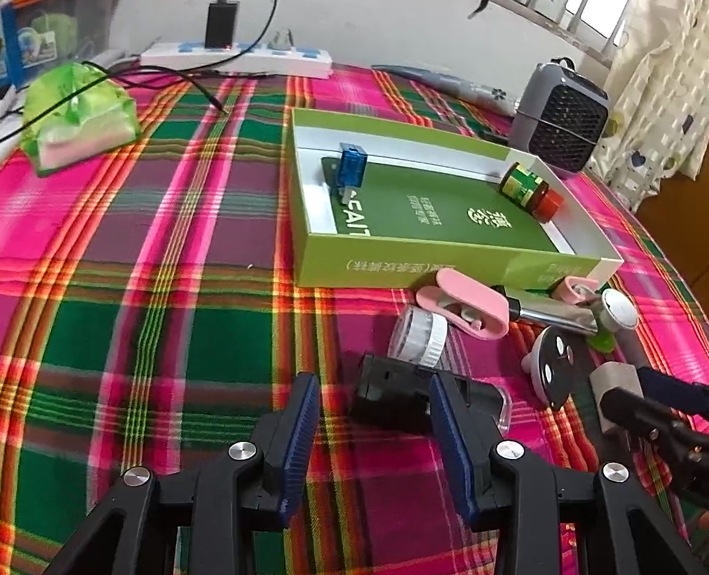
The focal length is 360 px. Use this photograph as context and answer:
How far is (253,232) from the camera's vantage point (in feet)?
0.65

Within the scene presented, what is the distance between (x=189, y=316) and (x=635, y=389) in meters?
0.24

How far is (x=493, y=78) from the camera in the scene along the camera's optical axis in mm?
654

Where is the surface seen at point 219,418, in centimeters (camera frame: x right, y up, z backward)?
(-5.3, -5.1, -12.7)

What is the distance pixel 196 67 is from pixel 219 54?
0.107 feet

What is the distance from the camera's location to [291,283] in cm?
17.8

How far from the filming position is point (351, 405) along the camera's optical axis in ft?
0.44

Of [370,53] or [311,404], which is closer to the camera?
[311,404]

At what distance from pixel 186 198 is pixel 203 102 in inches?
6.55

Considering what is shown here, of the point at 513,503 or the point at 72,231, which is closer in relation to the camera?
the point at 513,503

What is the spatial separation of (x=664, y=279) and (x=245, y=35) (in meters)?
0.74

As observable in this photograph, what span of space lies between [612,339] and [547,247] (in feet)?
0.31

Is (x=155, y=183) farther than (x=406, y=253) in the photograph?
Yes

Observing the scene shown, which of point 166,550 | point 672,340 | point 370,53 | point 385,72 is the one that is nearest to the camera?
point 166,550

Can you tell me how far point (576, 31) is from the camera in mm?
579

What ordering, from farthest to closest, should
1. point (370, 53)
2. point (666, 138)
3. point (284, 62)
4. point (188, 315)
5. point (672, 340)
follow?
1. point (666, 138)
2. point (370, 53)
3. point (284, 62)
4. point (672, 340)
5. point (188, 315)

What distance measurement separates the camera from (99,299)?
0.14 meters

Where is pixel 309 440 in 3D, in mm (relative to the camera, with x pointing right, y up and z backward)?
(-13, -43, -95)

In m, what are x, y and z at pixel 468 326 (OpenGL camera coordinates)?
(0.059, -0.020, -0.181)

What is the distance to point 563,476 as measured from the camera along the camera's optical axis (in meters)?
0.07

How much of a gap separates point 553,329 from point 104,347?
0.714 ft

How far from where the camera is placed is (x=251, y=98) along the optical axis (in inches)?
12.63

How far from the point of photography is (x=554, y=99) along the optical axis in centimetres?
30.8
